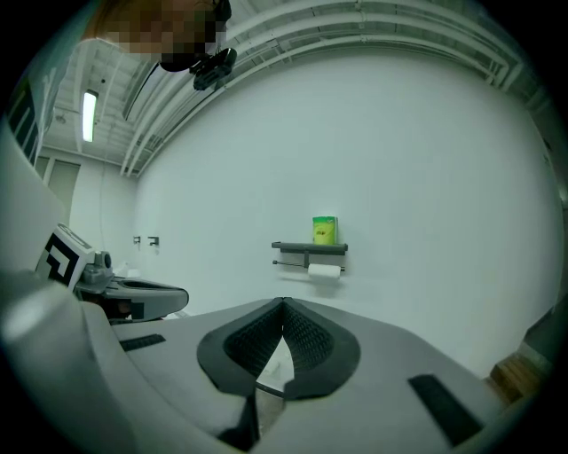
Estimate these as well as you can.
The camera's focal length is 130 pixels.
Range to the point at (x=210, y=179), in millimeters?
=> approximately 893 mm
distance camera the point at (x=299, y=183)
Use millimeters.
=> approximately 610 mm
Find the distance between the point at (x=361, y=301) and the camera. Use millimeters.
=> approximately 461 mm
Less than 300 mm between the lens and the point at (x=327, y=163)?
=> nope
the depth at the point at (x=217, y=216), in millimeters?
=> approximately 818 mm
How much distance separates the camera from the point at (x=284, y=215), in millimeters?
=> approximately 628 mm
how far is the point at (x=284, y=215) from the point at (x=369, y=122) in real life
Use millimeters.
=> approximately 630 mm
